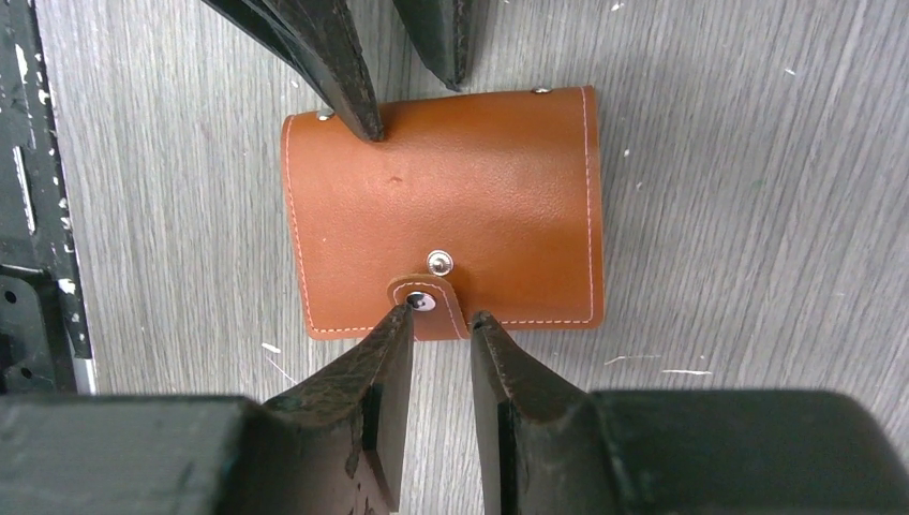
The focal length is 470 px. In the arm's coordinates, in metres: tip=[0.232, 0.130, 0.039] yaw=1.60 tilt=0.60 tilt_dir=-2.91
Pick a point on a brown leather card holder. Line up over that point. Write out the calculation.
Brown leather card holder: pixel (475, 187)
Going straight down, the gripper lands at: (441, 315)
Offset right in the image ≈ 0.010 m
Offset up in the image ≈ 0.042 m
Image right, in the arm's axes = (cos(yaw), sin(yaw)) = (cos(1.60), sin(1.60)) = (-0.029, 1.000)
Image up, in the arm's axes = (-sin(yaw), cos(yaw)) = (-1.000, -0.029)
Move = offset right × image right + offset up × image up = 0.010 × (-0.029, 1.000) + 0.042 × (-1.000, -0.029) = (-0.042, 0.009) m
New position = tip + move = (0.232, 0.130) + (-0.042, 0.009) = (0.190, 0.139) m
Length of the move = √((-0.042)² + 0.009²) = 0.043 m
Lined up before moving (within 0.02 m)? 0.043 ≥ 0.02, so no
